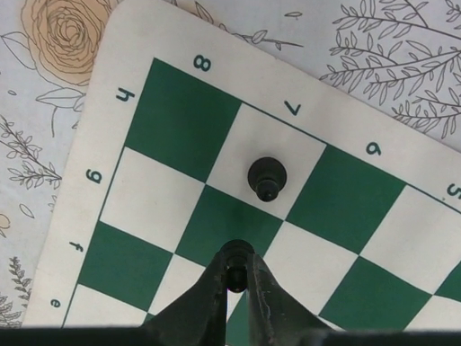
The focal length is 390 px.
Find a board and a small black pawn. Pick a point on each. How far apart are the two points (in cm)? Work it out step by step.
Board: pixel (407, 243), depth ~ 16.7 cm
Small black pawn: pixel (267, 175), depth ~ 15.4 cm
Gap in the image plane ~ 6.8 cm
Depth gap = 16.7 - 15.4 = 1.3 cm
Total distance = sqrt(gap in the image plane**2 + depth gap**2) = sqrt(6.8**2 + 1.3**2) = 6.9 cm
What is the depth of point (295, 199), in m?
0.164
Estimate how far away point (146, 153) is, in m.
0.160
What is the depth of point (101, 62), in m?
0.147
